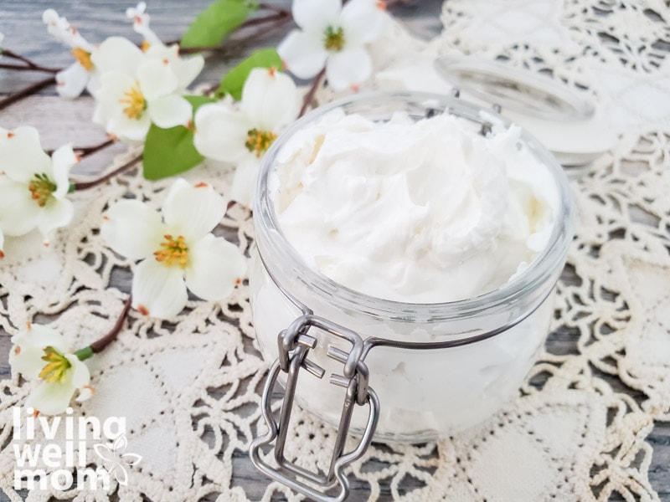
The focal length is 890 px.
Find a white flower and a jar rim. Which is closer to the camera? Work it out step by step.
White flower: pixel (174, 248), depth ≈ 32.9 cm
Jar rim: pixel (399, 307), depth ≈ 25.4 cm
Comparison: 25.4 < 32.9
Answer: jar rim
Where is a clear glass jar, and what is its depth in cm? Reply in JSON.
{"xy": [458, 325], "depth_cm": 25.9}
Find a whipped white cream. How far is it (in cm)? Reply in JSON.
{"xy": [413, 205], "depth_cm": 27.0}
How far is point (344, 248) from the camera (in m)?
0.272
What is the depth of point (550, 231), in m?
0.280
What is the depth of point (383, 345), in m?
0.259
